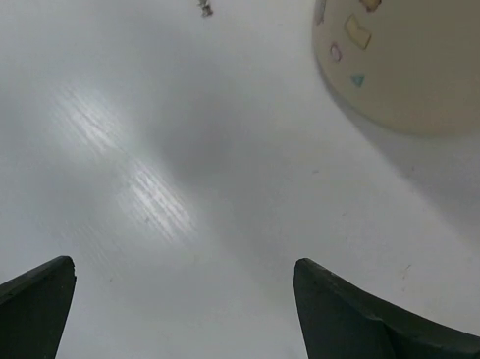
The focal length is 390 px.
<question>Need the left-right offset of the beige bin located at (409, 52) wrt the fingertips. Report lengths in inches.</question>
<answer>5.8 inches right</answer>
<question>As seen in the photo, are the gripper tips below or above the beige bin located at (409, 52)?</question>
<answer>Below</answer>
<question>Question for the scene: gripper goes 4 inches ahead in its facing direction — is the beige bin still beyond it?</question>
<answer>Yes</answer>
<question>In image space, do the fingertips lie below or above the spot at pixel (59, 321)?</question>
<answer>Above</answer>
